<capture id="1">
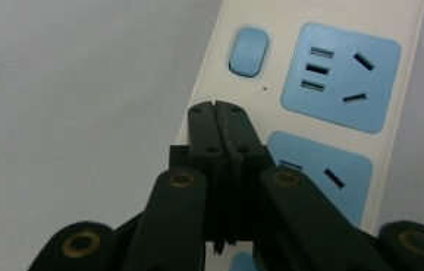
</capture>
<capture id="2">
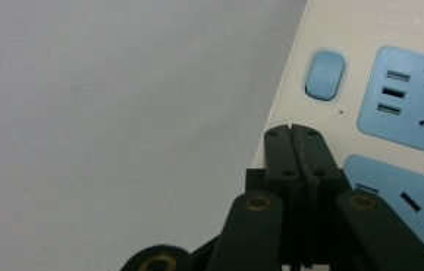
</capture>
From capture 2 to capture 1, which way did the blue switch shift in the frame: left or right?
Left.
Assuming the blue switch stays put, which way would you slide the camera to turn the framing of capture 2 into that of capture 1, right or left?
Right.
